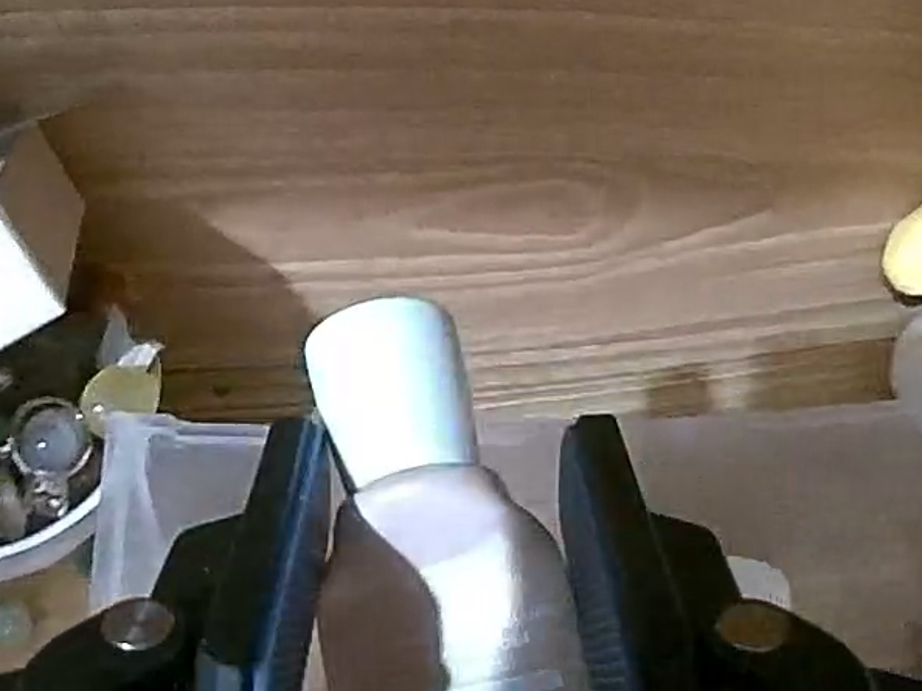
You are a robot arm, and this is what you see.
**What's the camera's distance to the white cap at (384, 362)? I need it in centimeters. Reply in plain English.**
The depth of the white cap at (384, 362) is 11.9 cm.

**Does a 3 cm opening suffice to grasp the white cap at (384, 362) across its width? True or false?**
true

